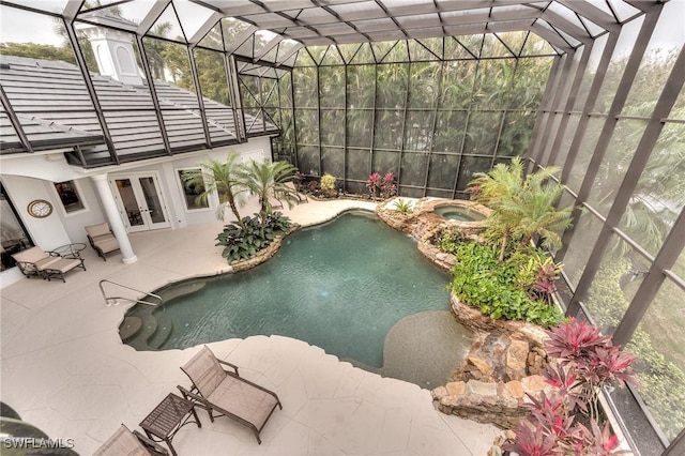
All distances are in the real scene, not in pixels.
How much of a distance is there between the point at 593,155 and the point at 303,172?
1240 cm

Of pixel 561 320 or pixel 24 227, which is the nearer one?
pixel 561 320

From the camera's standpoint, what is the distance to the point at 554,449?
327 cm

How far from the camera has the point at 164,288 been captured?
25.1ft

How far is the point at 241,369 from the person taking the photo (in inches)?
206

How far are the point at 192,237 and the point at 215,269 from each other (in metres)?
2.68

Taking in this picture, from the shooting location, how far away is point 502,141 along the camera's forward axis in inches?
475

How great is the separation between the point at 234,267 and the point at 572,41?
12.6 m

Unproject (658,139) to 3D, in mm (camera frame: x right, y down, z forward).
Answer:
(4903, -1369, 4328)

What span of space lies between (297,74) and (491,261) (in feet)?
39.6

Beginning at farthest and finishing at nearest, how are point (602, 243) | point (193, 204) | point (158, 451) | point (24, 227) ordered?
1. point (193, 204)
2. point (24, 227)
3. point (602, 243)
4. point (158, 451)

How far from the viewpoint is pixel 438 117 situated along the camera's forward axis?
40.9 ft

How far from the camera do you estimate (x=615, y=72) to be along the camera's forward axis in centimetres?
612

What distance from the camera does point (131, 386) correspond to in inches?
192

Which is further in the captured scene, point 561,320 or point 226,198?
point 226,198

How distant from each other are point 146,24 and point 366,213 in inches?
385

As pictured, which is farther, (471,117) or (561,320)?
(471,117)

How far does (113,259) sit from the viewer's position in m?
8.88

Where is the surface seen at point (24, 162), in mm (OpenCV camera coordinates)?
(-7346, -1519, 6441)

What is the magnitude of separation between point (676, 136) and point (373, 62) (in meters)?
10.9

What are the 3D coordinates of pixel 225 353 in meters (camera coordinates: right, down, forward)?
(-2.34, 2.51, 5.57)

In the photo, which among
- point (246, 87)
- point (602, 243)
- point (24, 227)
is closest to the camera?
point (602, 243)

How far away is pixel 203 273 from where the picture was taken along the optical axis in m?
8.20
